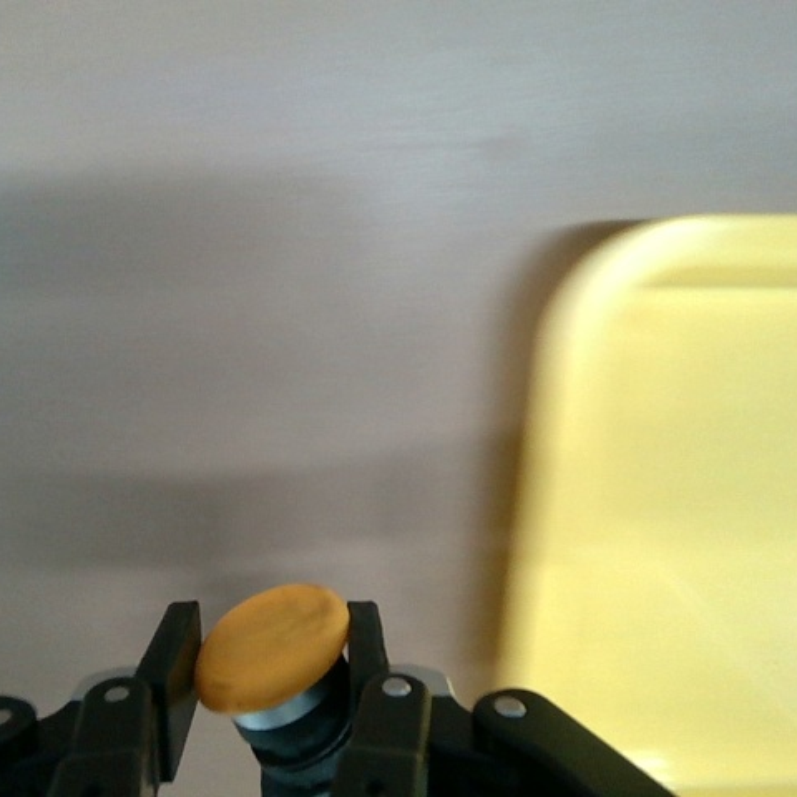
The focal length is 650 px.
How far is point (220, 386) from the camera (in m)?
0.209
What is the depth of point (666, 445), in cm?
22.5
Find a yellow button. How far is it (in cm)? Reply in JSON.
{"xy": [271, 648], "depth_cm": 13.5}
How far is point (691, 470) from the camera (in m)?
0.228
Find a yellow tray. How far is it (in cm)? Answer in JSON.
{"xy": [673, 590], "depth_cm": 24.4}
